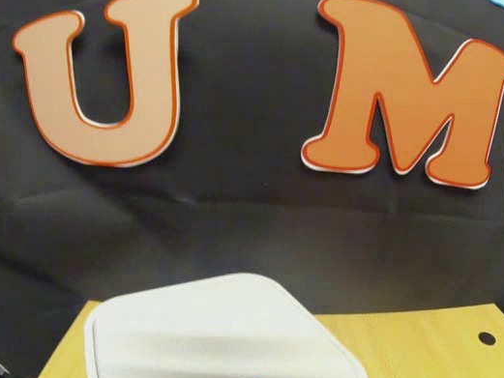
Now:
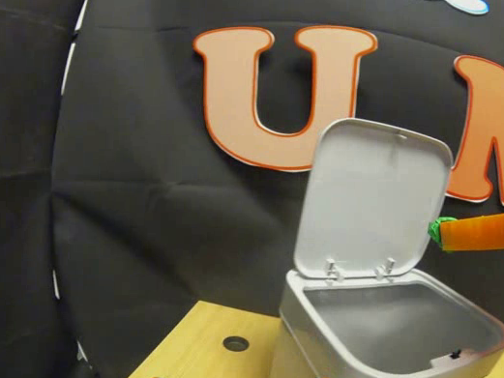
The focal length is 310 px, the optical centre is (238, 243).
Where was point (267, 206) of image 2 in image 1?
[120, 204]
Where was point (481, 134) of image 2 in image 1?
[358, 90]
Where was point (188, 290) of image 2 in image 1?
[73, 294]
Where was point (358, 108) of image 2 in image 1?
[182, 79]
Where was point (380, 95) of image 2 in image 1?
[214, 59]
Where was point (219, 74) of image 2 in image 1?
[37, 71]
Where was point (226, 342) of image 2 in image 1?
hidden
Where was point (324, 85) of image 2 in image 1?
[139, 59]
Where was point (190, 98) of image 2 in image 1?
[19, 102]
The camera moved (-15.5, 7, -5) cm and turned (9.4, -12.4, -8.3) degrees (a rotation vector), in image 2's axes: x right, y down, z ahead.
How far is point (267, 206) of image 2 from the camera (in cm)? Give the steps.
Same point in image 1: (120, 204)
Lens distortion: too large to triangulate
Depth: about 60.4 cm
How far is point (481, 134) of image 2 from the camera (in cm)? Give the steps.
Same point in image 1: (358, 90)
Lens distortion: too large to triangulate
Depth: about 38.9 cm
